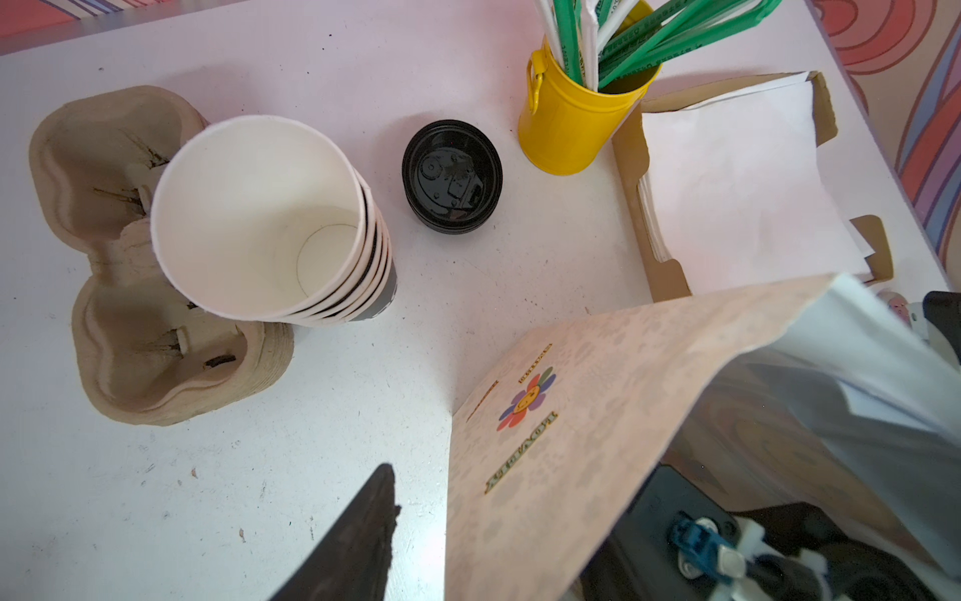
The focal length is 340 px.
Straight-line range from the fingertips to the black lid: twenty-eight centimetres.
